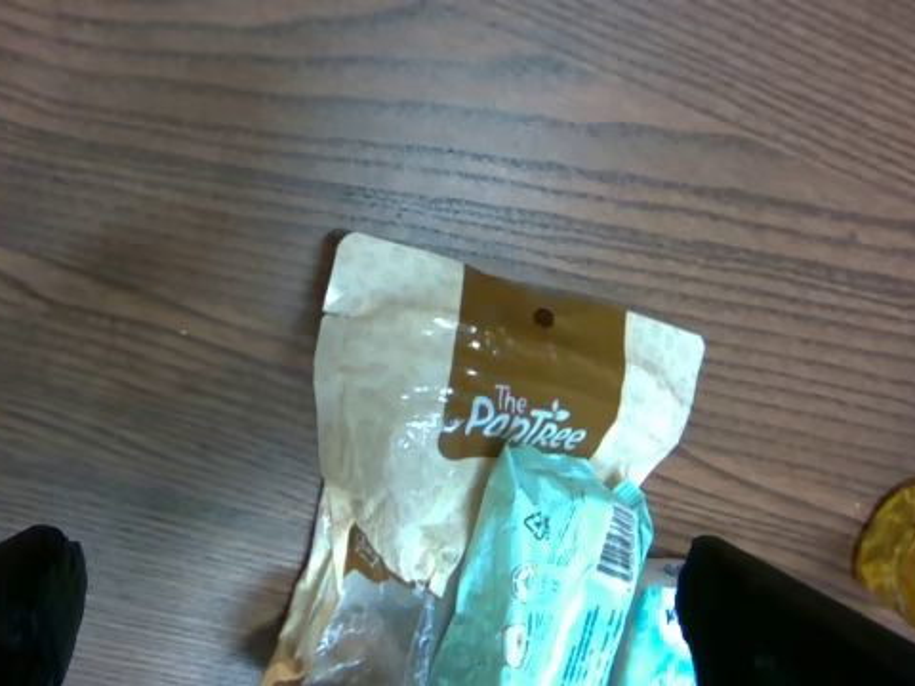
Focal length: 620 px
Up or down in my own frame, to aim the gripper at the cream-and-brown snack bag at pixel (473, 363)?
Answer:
down
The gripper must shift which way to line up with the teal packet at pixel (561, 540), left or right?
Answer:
right
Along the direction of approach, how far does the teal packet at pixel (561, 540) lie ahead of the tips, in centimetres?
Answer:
8.2 cm
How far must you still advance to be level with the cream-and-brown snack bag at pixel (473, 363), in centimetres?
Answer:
10.7 cm
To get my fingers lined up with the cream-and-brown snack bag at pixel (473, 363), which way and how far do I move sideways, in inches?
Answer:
1.3 in to the right
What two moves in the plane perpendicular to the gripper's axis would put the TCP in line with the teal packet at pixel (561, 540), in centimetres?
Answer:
6.1 cm to the right; 7.3 cm down
